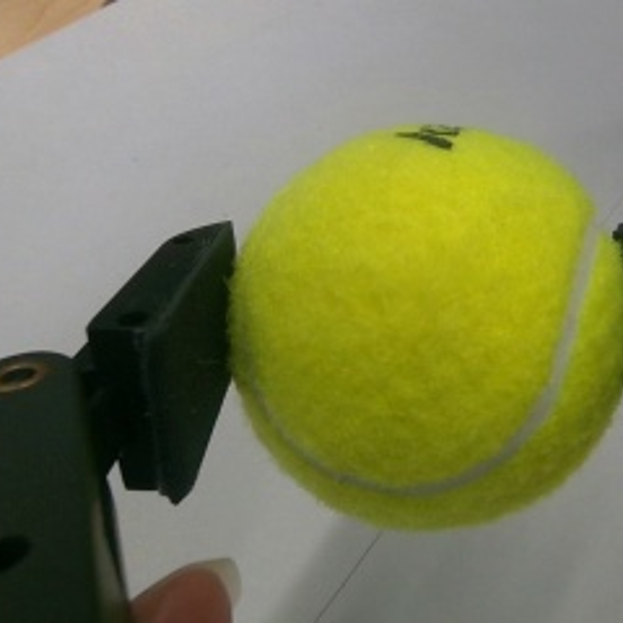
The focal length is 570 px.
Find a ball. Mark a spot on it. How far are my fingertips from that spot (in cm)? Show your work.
Where the fingertips would meet: pixel (411, 287), depth ≈ 10.8 cm
Ball: pixel (427, 317), depth ≈ 5.9 cm
Ahead = object depth − fingertip depth = 5.9 − 10.8 = -4.9 cm
Right of the fingertips ≈ 0.0 cm
Down from the fingertips ≈ 0.5 cm
Total distance = √(ahead² + right² + down²) = √((-4.9)² + 0.0² + 0.5²) = 4.9 cm
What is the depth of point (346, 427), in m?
0.06
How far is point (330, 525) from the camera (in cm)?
18.0
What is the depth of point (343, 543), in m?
0.18
